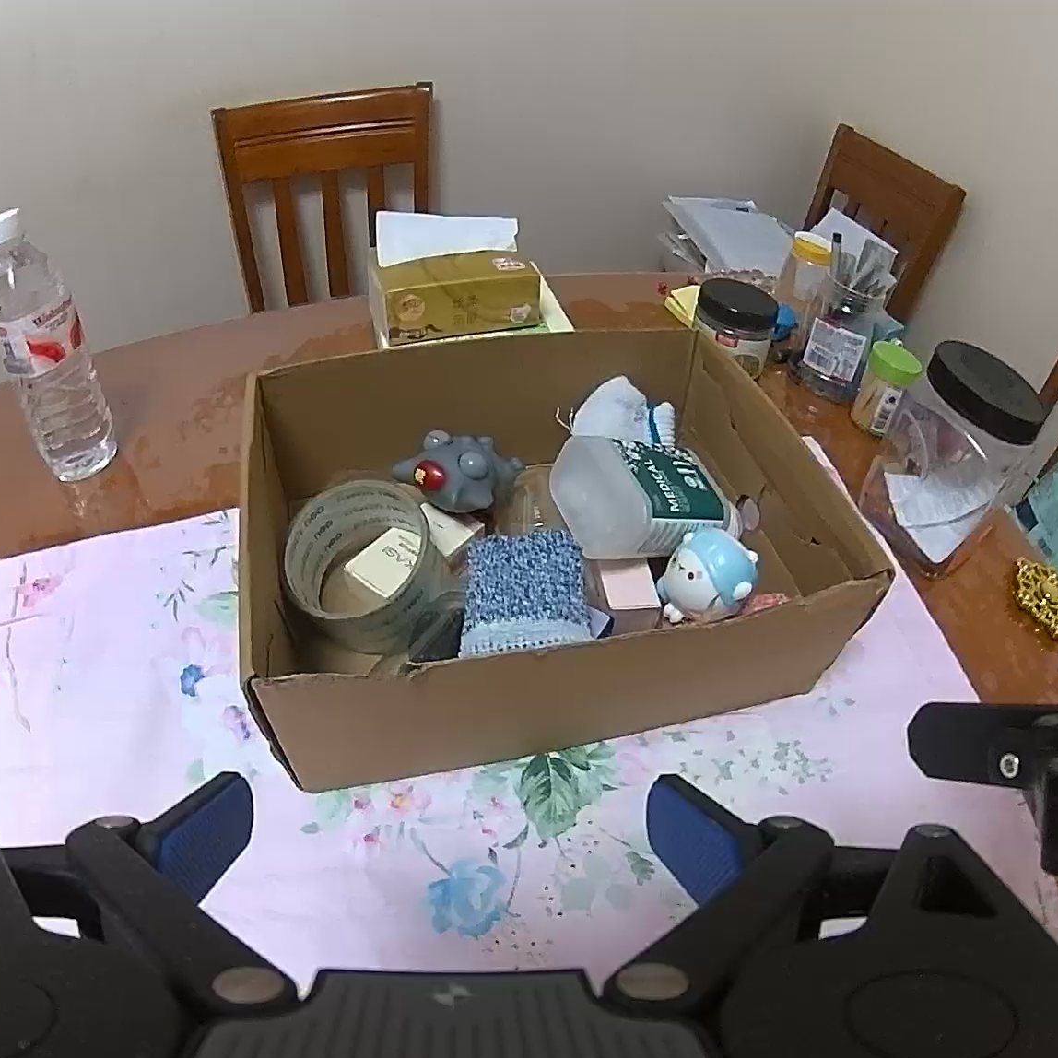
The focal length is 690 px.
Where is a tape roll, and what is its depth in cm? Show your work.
Position in the image: (343, 517)
Edge pixels: (319, 630), (406, 493)
Span in pixels = sqrt((406 - 319)^2 + (630 - 493)^2) = 162 px
Physical span ≈ 8.4 cm
Depth = focal length * physical span / span in pixels = 690 * 8.4 / 162 = 35.8 cm
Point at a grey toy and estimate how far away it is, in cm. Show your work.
Position in the image: (460, 476)
Edge pixels: (423, 445), (500, 497)
Span in pixels = sqrt((500 - 423)^2 + (497 - 445)^2) = 93 px
Physical span ≈ 5.4 cm
Depth = focal length * physical span / span in pixels = 690 * 5.4 / 93 = 40.1 cm
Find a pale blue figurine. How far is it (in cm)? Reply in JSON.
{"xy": [706, 580], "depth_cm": 31.8}
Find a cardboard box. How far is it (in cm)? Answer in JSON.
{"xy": [332, 417], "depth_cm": 40.1}
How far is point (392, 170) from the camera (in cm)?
104.0
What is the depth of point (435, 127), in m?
1.019
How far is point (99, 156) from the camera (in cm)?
90.0
